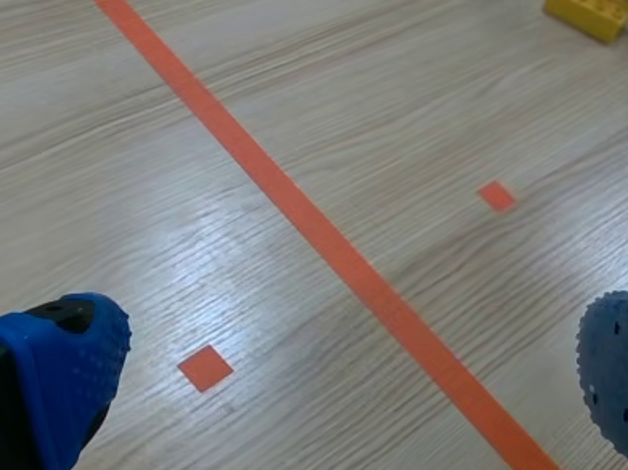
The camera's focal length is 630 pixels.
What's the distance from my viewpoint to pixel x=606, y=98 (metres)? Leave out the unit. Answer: 0.486
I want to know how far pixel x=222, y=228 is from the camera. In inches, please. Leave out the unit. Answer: 14.2
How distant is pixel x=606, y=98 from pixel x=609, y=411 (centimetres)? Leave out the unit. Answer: 43.9
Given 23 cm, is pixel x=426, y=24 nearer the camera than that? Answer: no
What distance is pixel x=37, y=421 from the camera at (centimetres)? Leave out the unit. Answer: 8.9
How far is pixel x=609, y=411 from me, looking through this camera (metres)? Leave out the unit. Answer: 0.104
